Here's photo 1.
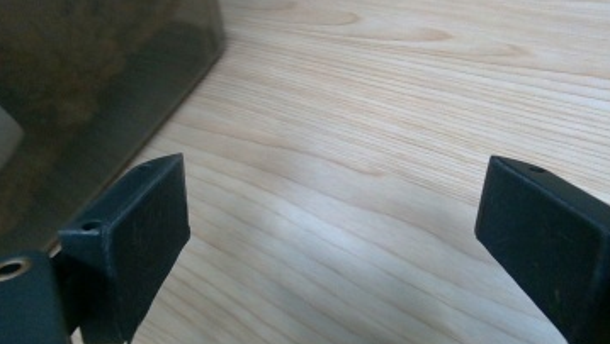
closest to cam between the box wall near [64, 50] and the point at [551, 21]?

The box wall near [64, 50].

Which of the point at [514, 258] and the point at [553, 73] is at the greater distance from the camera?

The point at [553, 73].

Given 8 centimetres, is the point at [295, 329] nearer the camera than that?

Nope.

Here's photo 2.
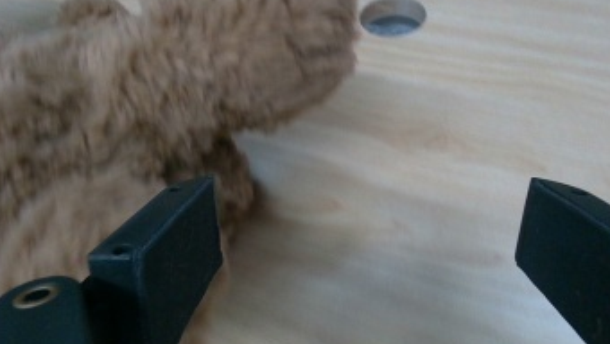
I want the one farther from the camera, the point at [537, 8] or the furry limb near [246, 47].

The point at [537, 8].

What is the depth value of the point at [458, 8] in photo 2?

Roughly 28.8 centimetres.

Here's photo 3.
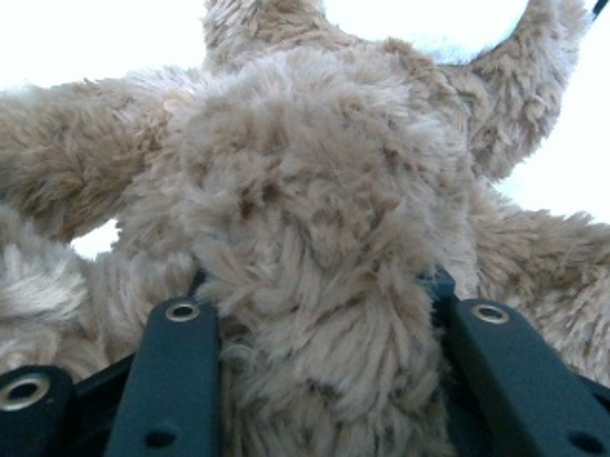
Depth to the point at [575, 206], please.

Roughly 26.0 centimetres.

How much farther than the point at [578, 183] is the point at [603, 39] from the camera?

Roughly 6.3 centimetres.

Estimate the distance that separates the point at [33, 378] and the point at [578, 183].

Roughly 29.8 centimetres.

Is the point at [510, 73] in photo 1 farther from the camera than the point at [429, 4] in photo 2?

Nope.

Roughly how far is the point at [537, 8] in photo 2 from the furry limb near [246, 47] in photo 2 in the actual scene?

Roughly 23.8 centimetres.

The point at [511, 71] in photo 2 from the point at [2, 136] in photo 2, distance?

Roughly 26.7 centimetres.

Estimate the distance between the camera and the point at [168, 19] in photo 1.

Roughly 15.8 centimetres.

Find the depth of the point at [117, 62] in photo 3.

Roughly 29.2 centimetres.

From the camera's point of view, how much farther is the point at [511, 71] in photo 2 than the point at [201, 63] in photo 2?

Roughly 9.2 centimetres.

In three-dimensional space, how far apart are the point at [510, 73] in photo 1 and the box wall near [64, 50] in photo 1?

Roughly 18.6 centimetres.

